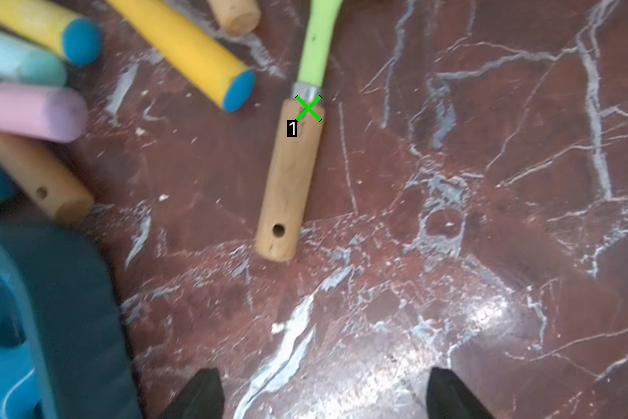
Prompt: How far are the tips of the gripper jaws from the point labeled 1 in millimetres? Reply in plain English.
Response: Measured from the fingertips, the point labeled 1 is 121 mm away.

